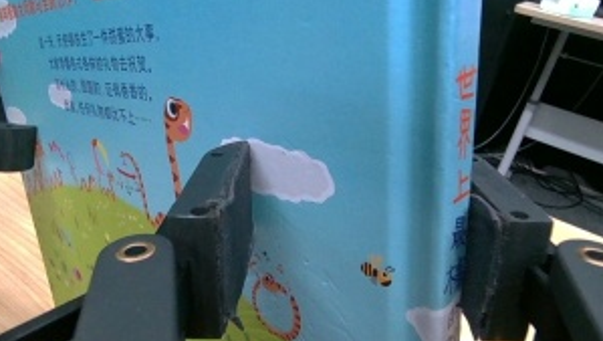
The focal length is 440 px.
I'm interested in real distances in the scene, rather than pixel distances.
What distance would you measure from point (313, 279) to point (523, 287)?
0.040 metres

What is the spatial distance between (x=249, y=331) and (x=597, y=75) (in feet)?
6.385

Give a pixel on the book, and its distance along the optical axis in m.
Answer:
(281, 45), 0.086 m

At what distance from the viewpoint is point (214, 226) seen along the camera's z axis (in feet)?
0.242

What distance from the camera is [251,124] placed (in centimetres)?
9.7

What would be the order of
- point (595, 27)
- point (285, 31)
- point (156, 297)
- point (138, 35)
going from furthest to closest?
point (595, 27) → point (138, 35) → point (285, 31) → point (156, 297)

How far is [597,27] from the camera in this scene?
3.897ft

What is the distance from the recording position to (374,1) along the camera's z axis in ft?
0.230

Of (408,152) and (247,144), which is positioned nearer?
(408,152)

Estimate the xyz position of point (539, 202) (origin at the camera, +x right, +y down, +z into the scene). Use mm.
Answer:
(965, 131, 1764)

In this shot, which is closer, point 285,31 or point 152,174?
point 285,31

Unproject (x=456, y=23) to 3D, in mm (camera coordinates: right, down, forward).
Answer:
(24, -22, 66)

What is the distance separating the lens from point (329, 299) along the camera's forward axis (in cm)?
9.2

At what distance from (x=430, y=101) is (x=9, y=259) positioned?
0.365 metres

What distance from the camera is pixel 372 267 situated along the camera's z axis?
8.2 cm

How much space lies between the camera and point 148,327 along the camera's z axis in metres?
0.056

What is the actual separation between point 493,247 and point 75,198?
191mm

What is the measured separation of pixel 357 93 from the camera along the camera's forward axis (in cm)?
7.6
